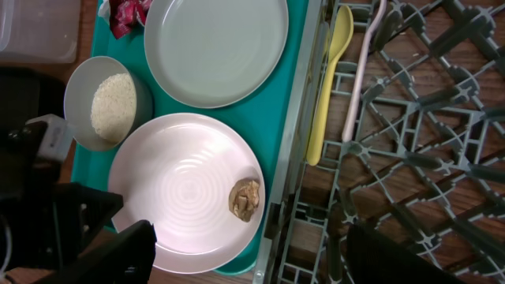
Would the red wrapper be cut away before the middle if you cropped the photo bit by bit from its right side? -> no
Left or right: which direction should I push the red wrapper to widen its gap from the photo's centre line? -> left
